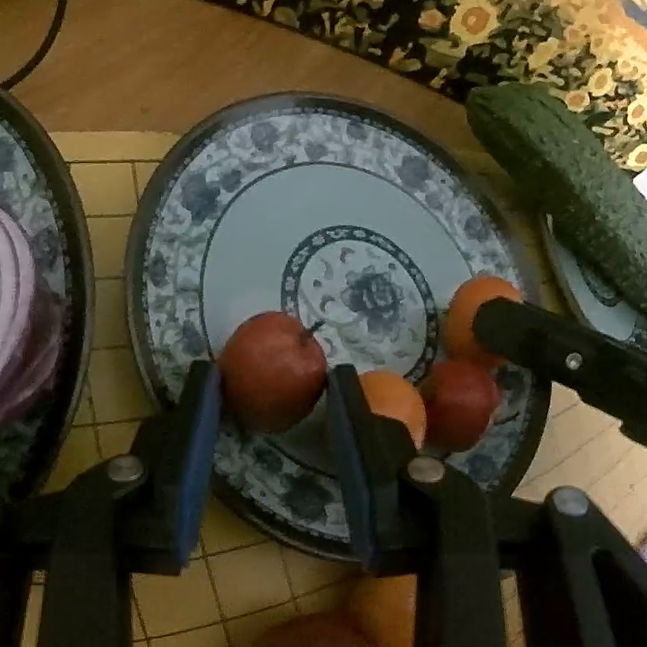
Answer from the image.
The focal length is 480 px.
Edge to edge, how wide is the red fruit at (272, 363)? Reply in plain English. The true width of the red fruit at (272, 363) is 2.8 centimeters.
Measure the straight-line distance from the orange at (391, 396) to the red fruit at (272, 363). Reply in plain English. The orange at (391, 396) and the red fruit at (272, 363) sit about 3.9 centimeters from each other.
